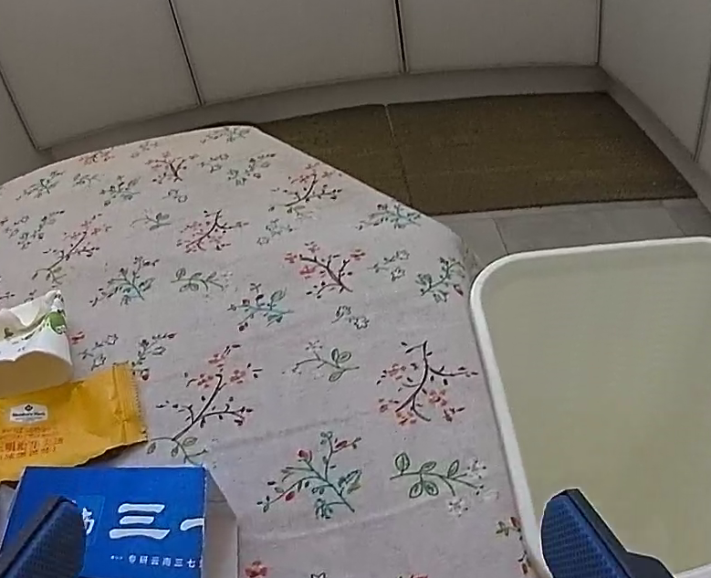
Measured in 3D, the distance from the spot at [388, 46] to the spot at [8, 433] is 94 cm.
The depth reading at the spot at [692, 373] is 39 cm.
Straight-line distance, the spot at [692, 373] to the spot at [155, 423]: 40 cm.
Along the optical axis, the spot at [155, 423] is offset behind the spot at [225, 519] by 6 cm.
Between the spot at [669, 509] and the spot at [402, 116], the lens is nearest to the spot at [669, 509].
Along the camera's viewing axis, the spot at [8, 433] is 27 cm out.
